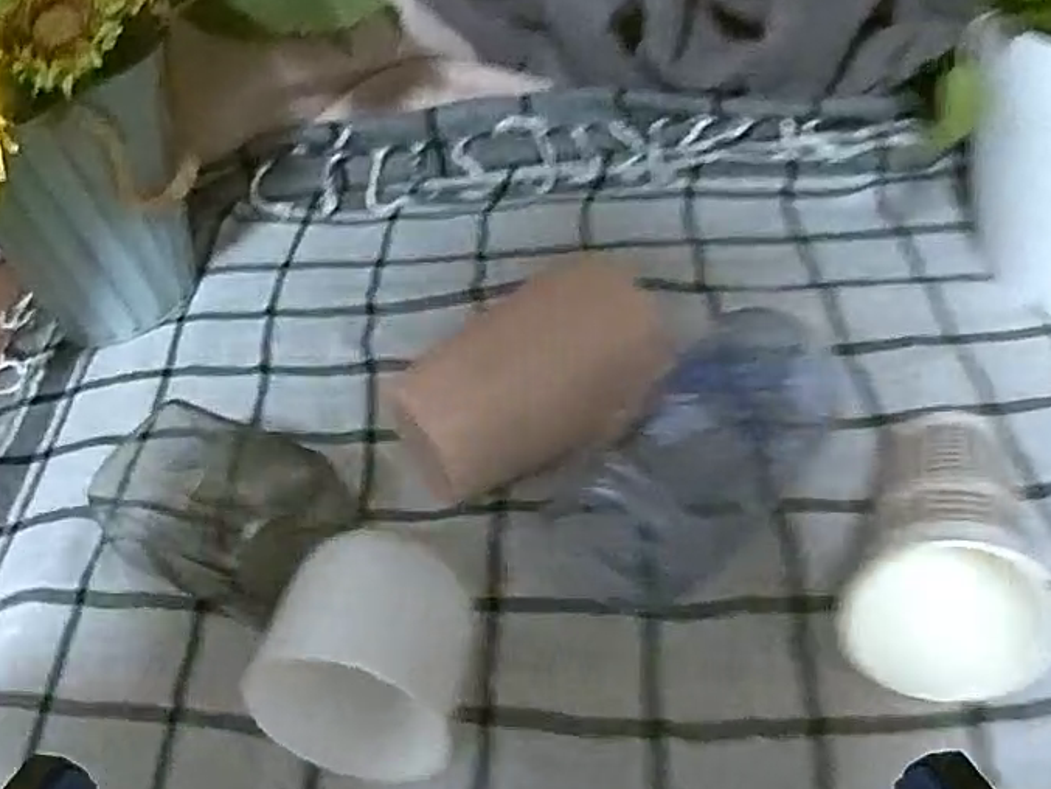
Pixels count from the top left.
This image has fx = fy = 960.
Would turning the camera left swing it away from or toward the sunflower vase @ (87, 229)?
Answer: Toward.
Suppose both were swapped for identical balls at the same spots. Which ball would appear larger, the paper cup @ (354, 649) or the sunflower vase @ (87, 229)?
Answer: The paper cup.
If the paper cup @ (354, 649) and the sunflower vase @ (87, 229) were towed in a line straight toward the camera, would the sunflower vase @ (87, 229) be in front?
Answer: No.
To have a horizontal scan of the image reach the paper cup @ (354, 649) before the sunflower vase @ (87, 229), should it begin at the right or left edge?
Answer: Right.
